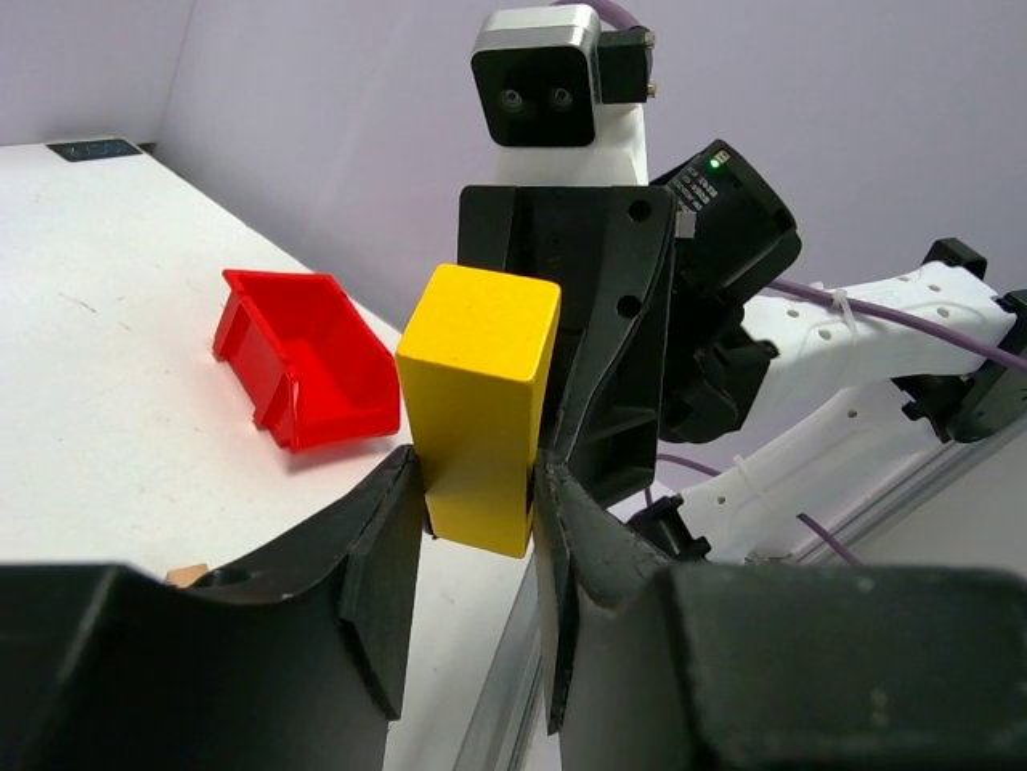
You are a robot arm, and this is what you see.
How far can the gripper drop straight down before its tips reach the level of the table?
The tips are 32.9 cm up.
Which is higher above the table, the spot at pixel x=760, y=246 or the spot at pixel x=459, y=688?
The spot at pixel x=760, y=246 is higher.
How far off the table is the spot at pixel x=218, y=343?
Its height is 1.6 cm.
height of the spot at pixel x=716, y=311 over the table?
It's 34.6 cm up.
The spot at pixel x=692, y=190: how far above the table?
It's 38.4 cm up.
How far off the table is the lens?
It's 41.9 cm up.
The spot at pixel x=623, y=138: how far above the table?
Its height is 39.1 cm.
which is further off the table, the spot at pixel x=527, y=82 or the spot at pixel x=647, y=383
The spot at pixel x=527, y=82 is higher.
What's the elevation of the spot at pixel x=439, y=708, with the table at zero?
Its height is 0.0 cm.
